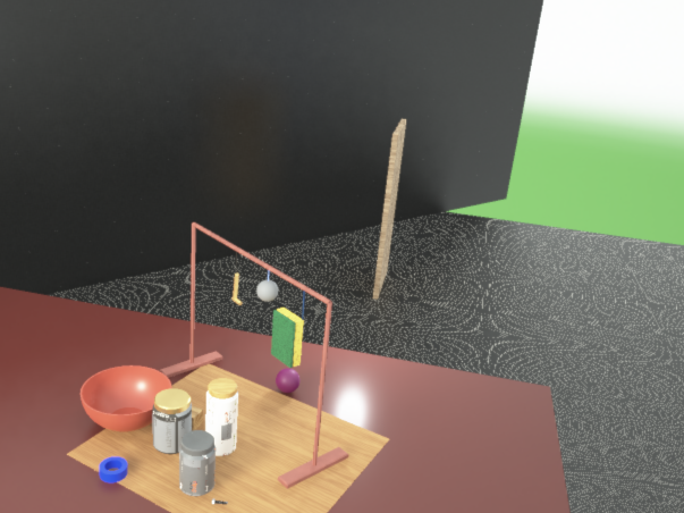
The camera is separated from the bowl at x=123, y=396 by 1.53 meters.
The actual distance between the jar at x=222, y=414 and the bowl at x=123, y=396 is close to 0.30 meters.
The point at x=175, y=376 is more remote from the camera than the point at x=326, y=460 by 0.24 meters.
The photo places the jar at x=222, y=414 at a depth of 1.36 meters.
The vector from the point at x=229, y=450 to the point at x=286, y=277 has a length of 0.37 meters.
From where the picture was taken, the point at x=61, y=427 is about 1.44 meters away.
The camera is separated from the point at x=286, y=277 by 1.34 meters.
